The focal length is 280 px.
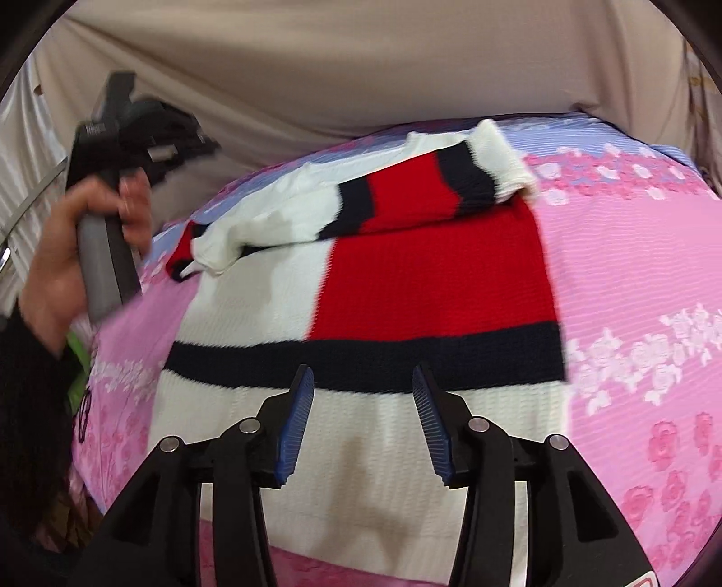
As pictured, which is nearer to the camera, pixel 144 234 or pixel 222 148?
pixel 144 234

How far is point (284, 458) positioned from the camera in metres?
0.069

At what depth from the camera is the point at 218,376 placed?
0.257 metres

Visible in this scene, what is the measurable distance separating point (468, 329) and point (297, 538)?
201 mm

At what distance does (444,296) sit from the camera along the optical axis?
223 mm

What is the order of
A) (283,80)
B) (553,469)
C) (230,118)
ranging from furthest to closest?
(230,118) → (283,80) → (553,469)

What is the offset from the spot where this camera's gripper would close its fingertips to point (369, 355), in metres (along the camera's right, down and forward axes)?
(0.003, 0.002, 0.087)

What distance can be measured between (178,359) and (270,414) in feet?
0.942

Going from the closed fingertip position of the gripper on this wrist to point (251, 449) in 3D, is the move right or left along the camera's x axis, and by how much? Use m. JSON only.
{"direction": "left", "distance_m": 0.033}

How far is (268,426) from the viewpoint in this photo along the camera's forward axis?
7.9cm

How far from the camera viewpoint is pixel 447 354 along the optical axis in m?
0.194

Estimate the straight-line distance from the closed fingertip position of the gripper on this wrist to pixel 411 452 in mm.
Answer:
73

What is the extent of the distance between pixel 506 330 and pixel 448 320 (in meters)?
0.046

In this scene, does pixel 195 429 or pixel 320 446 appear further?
pixel 195 429

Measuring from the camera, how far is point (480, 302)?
0.208m

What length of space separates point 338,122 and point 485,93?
294 millimetres

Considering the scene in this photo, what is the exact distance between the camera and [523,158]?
0.307 metres

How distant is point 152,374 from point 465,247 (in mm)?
421

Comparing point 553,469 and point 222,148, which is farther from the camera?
point 222,148

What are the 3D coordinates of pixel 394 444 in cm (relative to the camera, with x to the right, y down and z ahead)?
(2.0, 9.2, 16.8)

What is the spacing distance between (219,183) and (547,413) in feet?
2.754

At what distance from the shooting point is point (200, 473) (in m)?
0.060

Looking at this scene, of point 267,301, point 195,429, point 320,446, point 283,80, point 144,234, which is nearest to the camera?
point 144,234

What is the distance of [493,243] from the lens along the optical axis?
23.7 centimetres

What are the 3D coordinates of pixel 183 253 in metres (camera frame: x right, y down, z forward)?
(-0.335, -0.095, 0.436)

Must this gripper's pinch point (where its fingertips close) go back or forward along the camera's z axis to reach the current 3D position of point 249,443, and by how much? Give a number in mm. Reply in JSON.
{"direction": "back", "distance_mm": 61}

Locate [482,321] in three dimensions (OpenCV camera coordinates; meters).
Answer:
(0.090, 0.012, 0.198)
